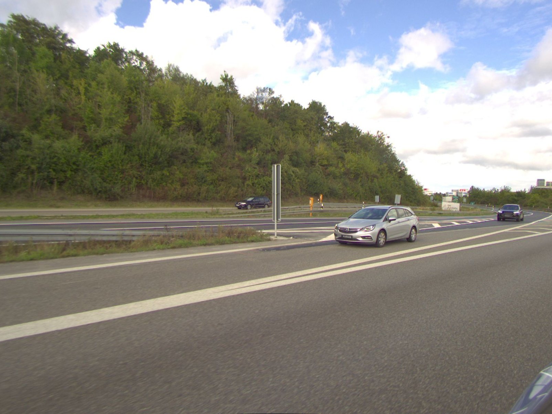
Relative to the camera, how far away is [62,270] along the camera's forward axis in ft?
25.0

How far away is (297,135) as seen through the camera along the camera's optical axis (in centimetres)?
6649

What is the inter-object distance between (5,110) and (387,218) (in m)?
37.8

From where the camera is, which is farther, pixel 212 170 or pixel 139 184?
pixel 212 170

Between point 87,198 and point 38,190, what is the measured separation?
157 inches

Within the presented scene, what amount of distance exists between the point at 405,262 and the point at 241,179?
40.3m

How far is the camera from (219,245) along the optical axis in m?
12.0

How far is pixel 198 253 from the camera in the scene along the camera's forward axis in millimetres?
10214

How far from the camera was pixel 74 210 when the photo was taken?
27296 mm

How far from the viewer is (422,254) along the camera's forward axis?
33.1ft

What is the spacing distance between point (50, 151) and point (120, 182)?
6.85 meters

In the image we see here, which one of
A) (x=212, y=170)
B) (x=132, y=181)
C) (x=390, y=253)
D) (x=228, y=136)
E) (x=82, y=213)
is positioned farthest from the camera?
(x=228, y=136)

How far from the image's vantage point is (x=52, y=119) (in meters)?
34.9

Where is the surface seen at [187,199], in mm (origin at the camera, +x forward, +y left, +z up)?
(41144, 10635, 898)

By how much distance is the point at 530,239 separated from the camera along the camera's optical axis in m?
15.0

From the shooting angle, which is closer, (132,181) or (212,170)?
(132,181)

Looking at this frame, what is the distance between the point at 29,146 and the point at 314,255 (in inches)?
1301

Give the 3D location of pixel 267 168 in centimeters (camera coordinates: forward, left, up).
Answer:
(5451, 133, 586)

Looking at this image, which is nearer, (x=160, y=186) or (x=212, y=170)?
(x=160, y=186)

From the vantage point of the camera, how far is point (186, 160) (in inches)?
1746

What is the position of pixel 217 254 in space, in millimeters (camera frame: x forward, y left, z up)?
(10133, 1740, -1343)

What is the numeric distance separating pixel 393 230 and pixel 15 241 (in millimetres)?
12436

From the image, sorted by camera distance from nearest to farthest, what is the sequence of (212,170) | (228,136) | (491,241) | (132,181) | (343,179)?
(491,241)
(132,181)
(212,170)
(228,136)
(343,179)
